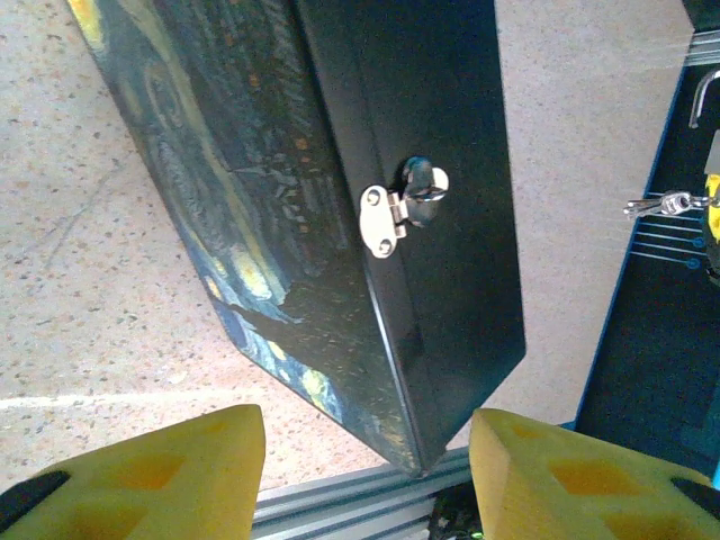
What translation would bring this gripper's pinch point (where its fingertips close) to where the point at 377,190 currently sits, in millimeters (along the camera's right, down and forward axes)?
(4, -57, 34)

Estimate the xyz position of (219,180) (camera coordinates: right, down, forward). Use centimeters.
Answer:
(-5.7, -3.6, 17.8)

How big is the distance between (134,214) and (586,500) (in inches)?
10.18

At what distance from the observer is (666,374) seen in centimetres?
72.2

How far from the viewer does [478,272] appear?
17.1cm

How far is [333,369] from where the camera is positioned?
0.188 m

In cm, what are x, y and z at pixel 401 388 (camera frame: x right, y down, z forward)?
(1.5, 4.2, 15.5)

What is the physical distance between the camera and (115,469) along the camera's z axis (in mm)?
66

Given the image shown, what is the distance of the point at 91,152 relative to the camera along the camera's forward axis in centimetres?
23.1

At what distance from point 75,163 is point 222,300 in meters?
0.107

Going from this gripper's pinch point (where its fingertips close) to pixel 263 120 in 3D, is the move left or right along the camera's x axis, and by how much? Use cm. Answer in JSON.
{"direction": "left", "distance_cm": 3.0}

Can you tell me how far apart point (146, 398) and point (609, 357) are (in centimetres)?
77.8

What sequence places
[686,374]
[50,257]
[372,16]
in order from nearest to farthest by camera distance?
[372,16] < [50,257] < [686,374]

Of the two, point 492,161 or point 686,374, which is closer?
point 492,161

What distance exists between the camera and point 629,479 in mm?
63

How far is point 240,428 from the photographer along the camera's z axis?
7.8 centimetres

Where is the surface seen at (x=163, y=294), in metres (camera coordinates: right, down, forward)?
(-0.122, 0.015, 0.272)

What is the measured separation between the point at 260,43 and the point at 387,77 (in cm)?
3.5

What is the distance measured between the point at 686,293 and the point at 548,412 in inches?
12.02

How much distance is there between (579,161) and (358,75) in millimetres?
556

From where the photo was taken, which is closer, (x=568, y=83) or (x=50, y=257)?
(x=50, y=257)

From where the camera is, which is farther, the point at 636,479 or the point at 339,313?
the point at 339,313

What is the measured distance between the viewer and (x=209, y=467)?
0.065 metres

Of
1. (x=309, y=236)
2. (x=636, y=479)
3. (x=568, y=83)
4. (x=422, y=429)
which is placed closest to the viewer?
(x=636, y=479)

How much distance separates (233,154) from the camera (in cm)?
15.7

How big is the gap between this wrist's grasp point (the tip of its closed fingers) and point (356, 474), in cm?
37.6

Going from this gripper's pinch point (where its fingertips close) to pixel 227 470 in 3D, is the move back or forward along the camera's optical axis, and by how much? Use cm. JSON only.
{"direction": "back", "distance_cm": 2.2}
